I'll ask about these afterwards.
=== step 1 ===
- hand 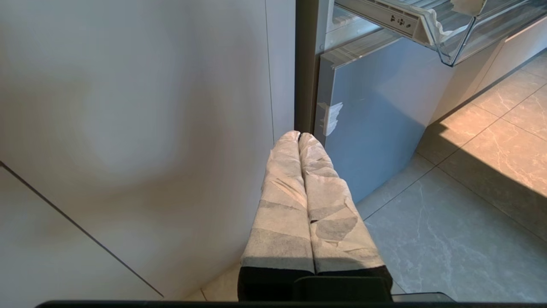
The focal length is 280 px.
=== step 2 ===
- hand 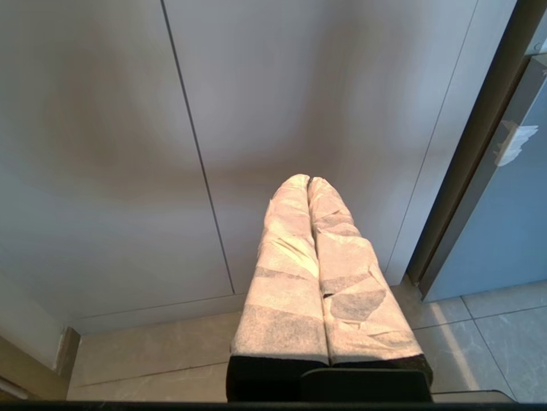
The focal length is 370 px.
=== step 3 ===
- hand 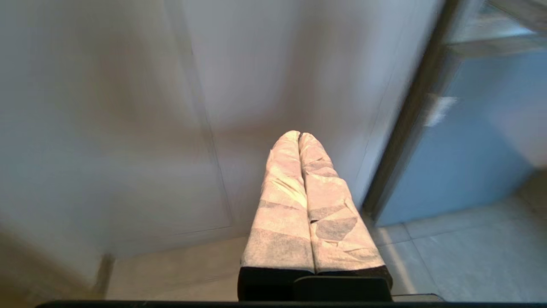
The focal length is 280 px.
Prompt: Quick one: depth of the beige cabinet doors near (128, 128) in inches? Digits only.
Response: 25.2

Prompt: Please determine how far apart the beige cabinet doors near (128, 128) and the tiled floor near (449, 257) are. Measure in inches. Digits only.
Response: 47.5

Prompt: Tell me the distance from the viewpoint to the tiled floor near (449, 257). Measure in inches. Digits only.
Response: 43.0

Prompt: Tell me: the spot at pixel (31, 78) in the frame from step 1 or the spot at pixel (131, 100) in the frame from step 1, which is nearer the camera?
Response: spot at pixel (31, 78) in the frame from step 1

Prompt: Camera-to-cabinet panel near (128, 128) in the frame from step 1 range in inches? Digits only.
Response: 18.6

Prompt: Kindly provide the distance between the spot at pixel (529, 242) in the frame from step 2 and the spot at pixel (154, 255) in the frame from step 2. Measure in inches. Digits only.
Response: 37.3

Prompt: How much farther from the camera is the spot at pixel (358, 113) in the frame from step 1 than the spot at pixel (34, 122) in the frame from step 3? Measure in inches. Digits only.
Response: 6.2

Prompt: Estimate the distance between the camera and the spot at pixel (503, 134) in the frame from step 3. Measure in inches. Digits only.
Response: 32.7

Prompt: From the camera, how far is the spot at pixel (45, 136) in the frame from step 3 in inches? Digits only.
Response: 23.8

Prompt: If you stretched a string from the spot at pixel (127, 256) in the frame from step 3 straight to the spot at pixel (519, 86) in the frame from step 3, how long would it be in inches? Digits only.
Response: 52.3

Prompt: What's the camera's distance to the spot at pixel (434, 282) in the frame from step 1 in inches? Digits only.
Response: 40.3

